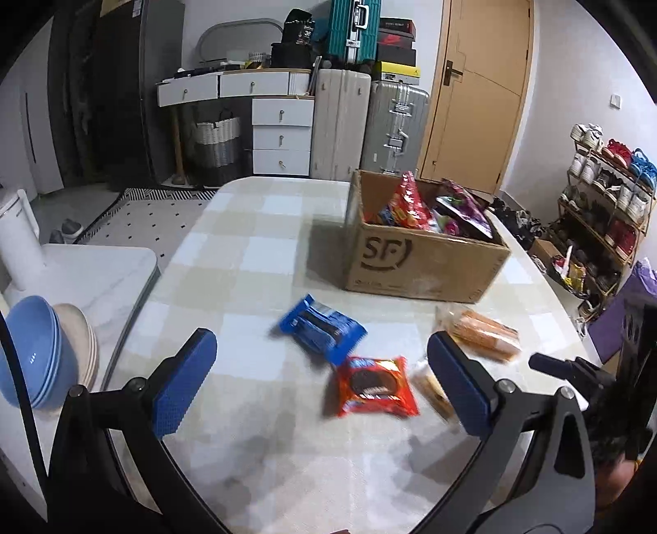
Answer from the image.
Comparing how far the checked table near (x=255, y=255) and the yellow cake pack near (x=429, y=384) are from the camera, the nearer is the yellow cake pack.
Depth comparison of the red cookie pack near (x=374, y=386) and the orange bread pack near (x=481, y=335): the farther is the orange bread pack.
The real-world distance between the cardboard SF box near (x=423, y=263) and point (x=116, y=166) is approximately 97.9 inches.
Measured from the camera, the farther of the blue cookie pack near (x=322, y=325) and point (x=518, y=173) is point (x=518, y=173).
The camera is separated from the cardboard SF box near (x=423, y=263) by 12.3 inches.
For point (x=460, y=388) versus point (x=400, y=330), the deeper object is point (x=400, y=330).
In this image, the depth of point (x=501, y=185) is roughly 94.4 inches.
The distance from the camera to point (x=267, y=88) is 52.5 inches.
